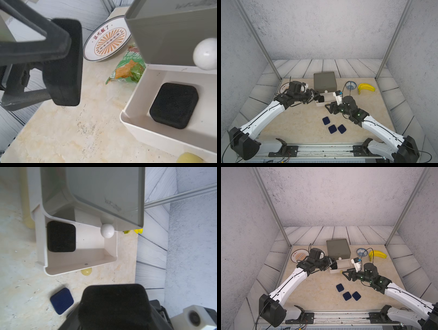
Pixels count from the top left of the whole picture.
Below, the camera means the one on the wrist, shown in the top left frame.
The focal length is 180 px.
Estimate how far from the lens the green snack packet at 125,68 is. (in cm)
About 44.2 cm.

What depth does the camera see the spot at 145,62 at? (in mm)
Maybe 269 mm.

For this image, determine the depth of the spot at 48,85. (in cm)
Maybe 13.4 cm.

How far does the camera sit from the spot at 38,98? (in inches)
Approximately 7.0 in.

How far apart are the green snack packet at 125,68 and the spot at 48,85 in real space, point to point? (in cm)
Somewhere around 32.2 cm.

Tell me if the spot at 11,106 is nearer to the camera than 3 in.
no

